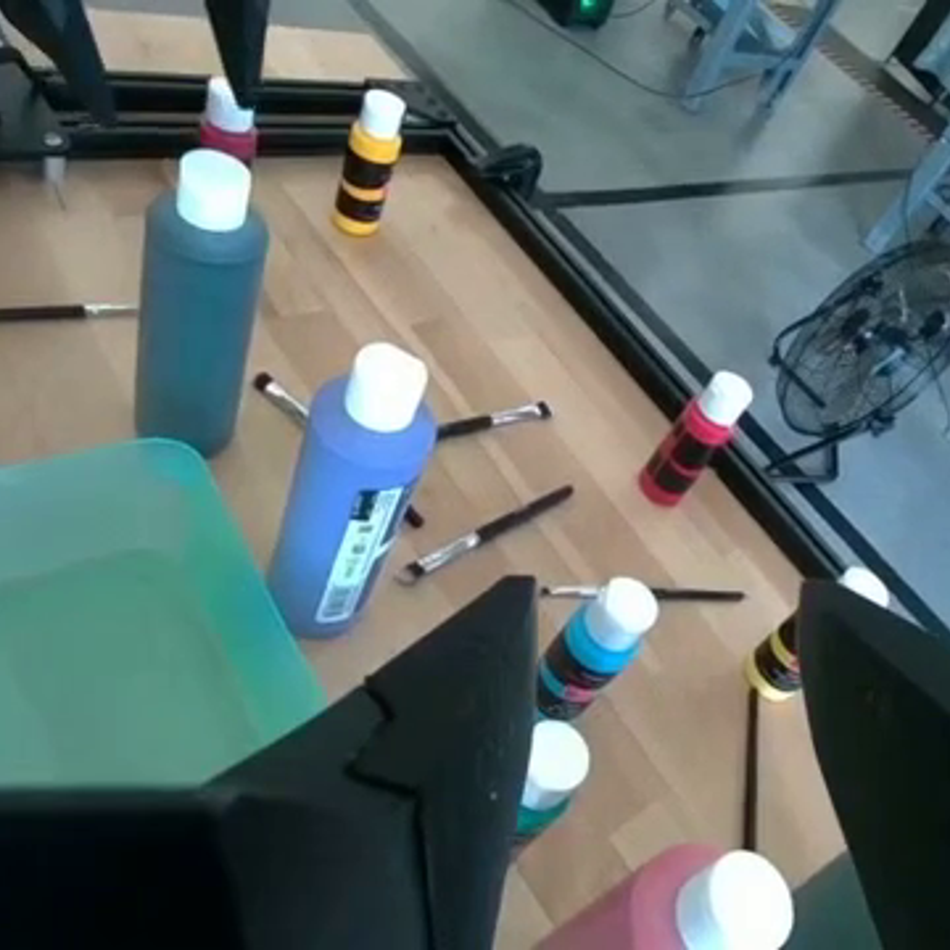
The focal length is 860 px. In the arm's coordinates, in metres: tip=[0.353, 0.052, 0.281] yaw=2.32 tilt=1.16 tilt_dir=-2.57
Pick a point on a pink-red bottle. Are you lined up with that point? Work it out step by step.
Pink-red bottle: pixel (682, 906)
Where the gripper would land if lowered vertically: below the picture
Error right in the picture ~ 0.079 m
Error up in the picture ~ 0.018 m
Picture right, in the arm's axes = (cos(yaw), sin(yaw)) = (cos(2.32), sin(2.32)) = (-0.681, 0.732)
Picture up, in the arm's axes = (-sin(yaw), cos(yaw)) = (-0.732, -0.681)
Move = error right * picture right + error up * picture up = 0.079 * (-0.681, 0.732) + 0.018 * (-0.732, -0.681) = (-0.067, 0.046) m
Goal = tip + move = (0.353, 0.052) + (-0.067, 0.046) = (0.286, 0.098) m
Distance to move = sqrt((-0.067)**2 + 0.046**2) = 0.081 m
Lined up (within 0.02 m)? 0.081 >= 0.02, so no
